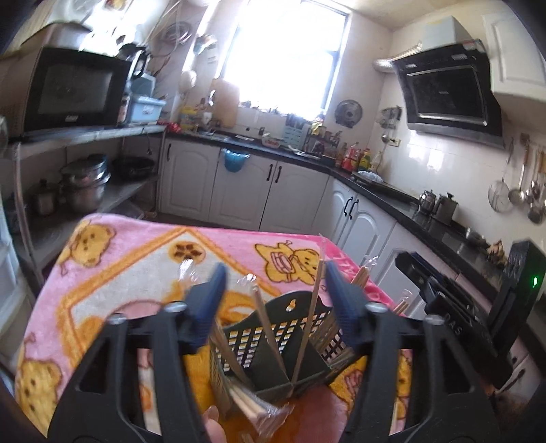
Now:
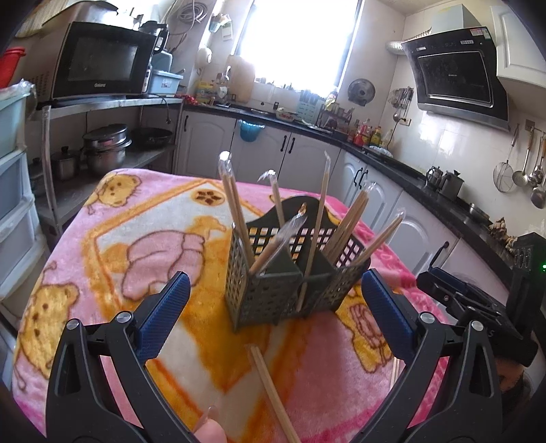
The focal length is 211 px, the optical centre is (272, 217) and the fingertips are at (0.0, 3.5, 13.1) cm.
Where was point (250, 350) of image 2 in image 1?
[241, 437]
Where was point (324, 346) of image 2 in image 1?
[317, 424]
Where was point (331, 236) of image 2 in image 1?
[324, 319]
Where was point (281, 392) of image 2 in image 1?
out of view
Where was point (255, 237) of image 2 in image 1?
[235, 340]
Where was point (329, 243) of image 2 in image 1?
[321, 327]
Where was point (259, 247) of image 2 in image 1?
[241, 350]
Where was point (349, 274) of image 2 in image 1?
[344, 362]
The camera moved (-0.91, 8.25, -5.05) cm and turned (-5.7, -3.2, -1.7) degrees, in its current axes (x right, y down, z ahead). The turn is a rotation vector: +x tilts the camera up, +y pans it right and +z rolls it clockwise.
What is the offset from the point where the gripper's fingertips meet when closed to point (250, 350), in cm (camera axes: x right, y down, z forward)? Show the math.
In image 1: (241, 437)
Lens distortion: too large to triangulate
Depth by eye ≈ 22.0 cm
Right of the camera ≈ -2.7 cm
Down from the camera ≈ 16.4 cm
Offset = (right, down, depth) - fingertips = (-2.7, 16.4, 22.0) - (0.0, 3.5, 13.1) = (-2.7, 12.9, 8.9) cm
Between the fingers? no
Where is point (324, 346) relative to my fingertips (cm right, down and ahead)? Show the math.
In image 1: (317, 424)
Lens distortion: too large to triangulate
Depth by eye ≈ 24.8 cm
Right of the camera ≈ 7.2 cm
Down from the camera ≈ 18.1 cm
Offset = (right, down, depth) - fingertips = (7.2, 18.1, 24.8) - (0.0, 3.5, 13.1) = (7.2, 14.6, 11.7) cm
Between the fingers? no
